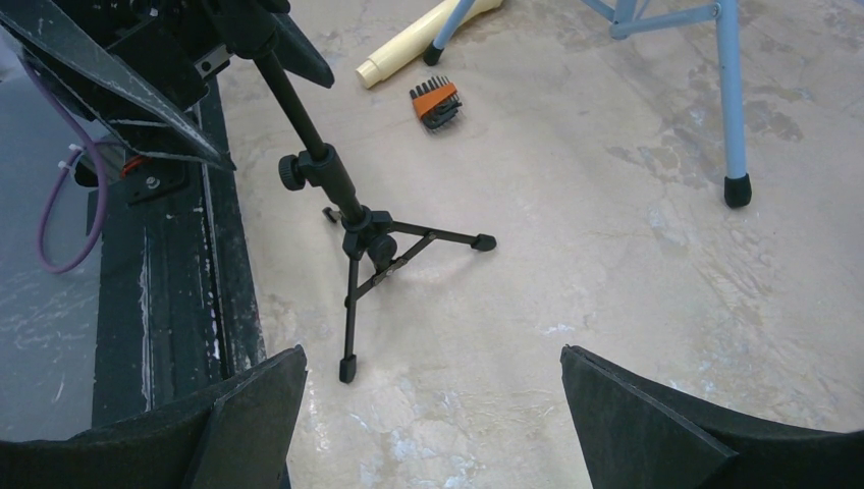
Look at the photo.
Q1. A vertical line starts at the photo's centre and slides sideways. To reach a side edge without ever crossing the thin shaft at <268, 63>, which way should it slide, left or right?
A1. right

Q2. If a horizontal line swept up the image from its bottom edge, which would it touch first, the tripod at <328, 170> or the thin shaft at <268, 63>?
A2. the tripod

